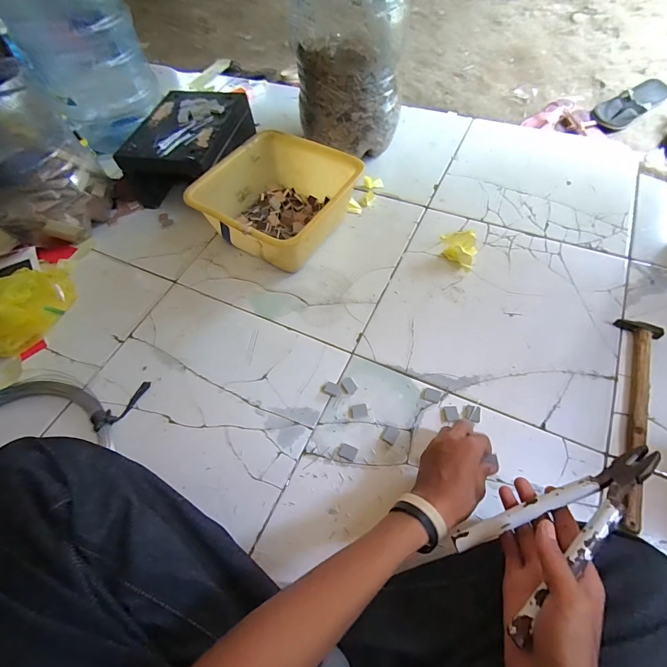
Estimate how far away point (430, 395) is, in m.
0.57
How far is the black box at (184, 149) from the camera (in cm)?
84.0
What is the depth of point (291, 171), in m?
0.67
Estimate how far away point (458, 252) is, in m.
0.66
